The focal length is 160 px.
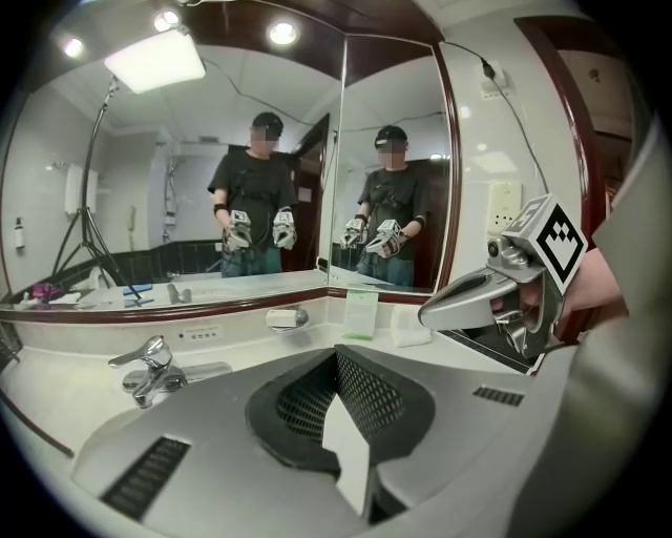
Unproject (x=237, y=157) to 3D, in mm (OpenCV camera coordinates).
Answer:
(-560, -647, 734)

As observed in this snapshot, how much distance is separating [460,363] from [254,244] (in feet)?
3.63

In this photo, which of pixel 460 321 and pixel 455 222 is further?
pixel 455 222

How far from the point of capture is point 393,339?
44.1 cm

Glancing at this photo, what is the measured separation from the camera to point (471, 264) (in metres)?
0.38

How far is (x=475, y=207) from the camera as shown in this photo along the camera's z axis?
1.161 ft

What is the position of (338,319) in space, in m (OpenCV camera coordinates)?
(0.018, 0.177, 0.510)

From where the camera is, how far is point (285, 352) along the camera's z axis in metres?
0.38

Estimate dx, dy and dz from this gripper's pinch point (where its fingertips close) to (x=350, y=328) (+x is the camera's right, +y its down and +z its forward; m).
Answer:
(0.043, 0.131, 0.343)

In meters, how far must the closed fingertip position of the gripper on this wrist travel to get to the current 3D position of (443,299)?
0.12

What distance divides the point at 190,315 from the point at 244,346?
0.16m

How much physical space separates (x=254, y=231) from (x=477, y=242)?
1053 millimetres

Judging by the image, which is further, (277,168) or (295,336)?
(277,168)

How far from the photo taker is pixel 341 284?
1.623 ft

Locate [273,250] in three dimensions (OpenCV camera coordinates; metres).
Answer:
(-0.395, -0.108, 1.003)

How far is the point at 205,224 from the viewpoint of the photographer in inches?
71.16

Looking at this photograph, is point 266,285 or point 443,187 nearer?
point 443,187

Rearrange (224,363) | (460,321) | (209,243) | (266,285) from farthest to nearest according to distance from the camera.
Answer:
(209,243) > (266,285) > (224,363) > (460,321)

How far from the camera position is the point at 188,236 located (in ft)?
5.63

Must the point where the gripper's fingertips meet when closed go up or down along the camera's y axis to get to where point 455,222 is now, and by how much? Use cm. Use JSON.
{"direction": "up", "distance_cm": 19.0}

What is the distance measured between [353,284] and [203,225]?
2.37m

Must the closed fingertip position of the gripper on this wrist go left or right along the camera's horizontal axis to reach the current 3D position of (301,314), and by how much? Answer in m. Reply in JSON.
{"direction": "left", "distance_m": 0.092}

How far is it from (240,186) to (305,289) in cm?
77.3

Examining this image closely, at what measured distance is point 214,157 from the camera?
155.9cm

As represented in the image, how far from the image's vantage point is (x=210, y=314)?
0.32m

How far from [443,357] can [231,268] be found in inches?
43.94

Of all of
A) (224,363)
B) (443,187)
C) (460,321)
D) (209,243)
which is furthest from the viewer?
(209,243)
